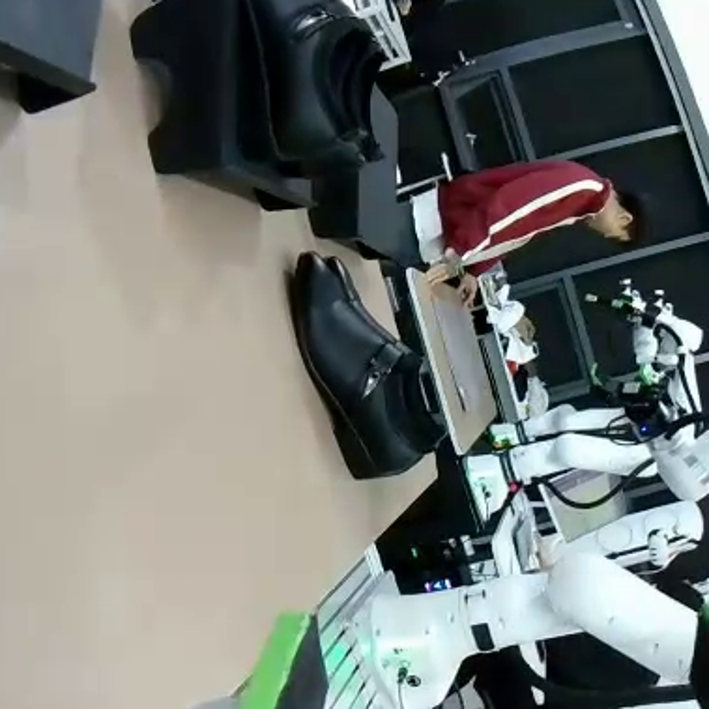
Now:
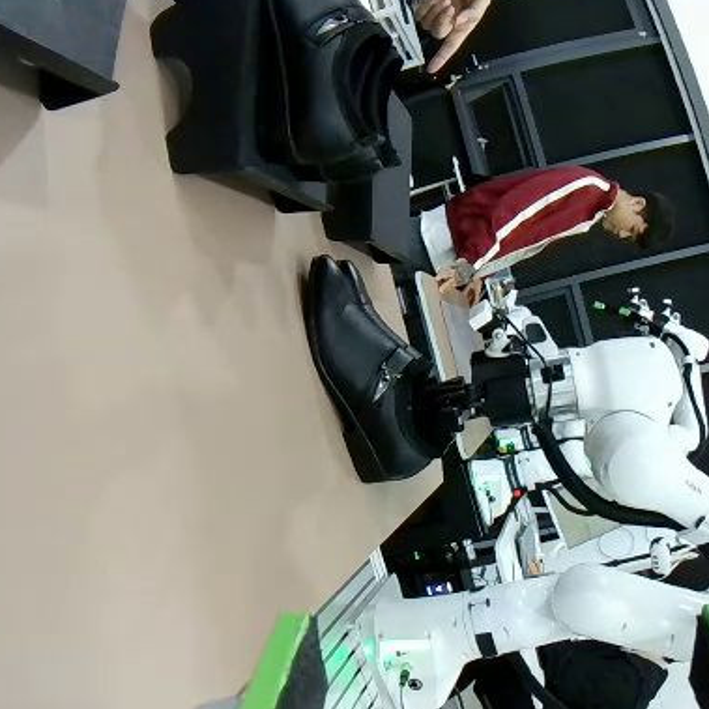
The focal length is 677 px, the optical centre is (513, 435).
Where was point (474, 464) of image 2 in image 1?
[469, 460]
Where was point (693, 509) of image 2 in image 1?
moved
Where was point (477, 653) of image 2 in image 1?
[475, 648]
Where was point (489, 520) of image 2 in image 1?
[485, 516]
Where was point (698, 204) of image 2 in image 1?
[688, 195]
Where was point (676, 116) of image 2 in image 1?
[664, 108]
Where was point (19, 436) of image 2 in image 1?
[4, 440]
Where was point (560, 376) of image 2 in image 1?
moved
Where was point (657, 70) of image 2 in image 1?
[644, 61]
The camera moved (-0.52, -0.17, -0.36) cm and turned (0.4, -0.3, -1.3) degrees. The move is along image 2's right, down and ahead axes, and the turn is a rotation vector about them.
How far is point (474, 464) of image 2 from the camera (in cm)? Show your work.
In image 1: (469, 460)
Lens distortion: small
With the camera's turn undone = (469, 460) rotated by (-0.4, 0.3, 1.3) degrees = (472, 464)
Shift in x = 472 − 474 = -2 px, too small to triangulate
Depth ≈ 215.5 cm
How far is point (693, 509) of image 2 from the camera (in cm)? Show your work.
In image 1: it moved, so can't triangulate
Depth ≈ 71.7 cm
